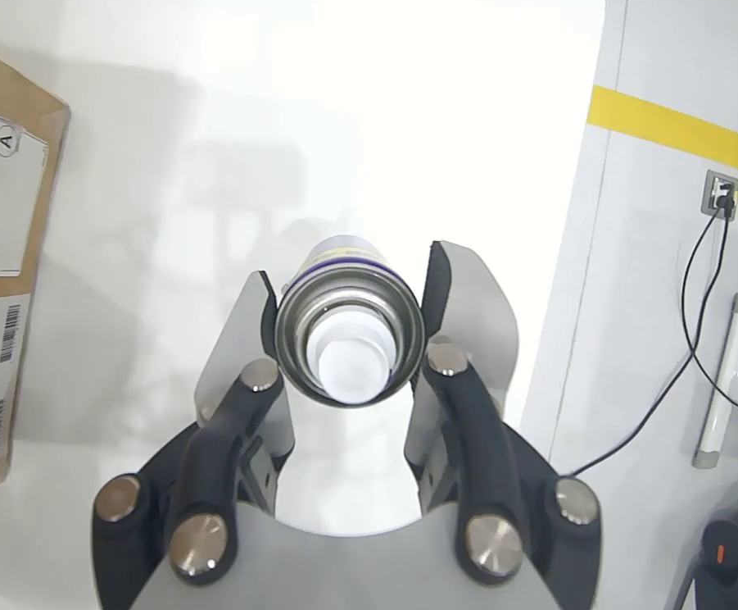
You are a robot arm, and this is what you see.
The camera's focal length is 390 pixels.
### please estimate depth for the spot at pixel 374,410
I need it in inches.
10.8 inches

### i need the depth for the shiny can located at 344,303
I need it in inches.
3.9 inches

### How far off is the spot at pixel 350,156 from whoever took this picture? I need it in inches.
9.5 inches

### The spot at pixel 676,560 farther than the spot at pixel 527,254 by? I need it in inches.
34.1 inches

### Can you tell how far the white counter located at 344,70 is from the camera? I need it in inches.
9.1 inches

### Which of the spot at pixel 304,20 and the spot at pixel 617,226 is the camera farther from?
the spot at pixel 617,226

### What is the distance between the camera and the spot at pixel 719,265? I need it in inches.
40.3 inches

